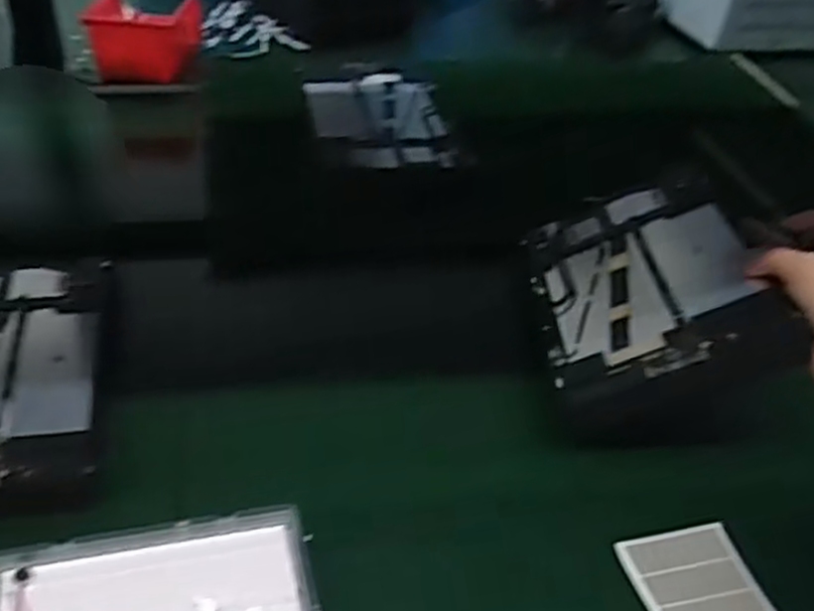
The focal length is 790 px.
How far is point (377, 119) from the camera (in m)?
0.808
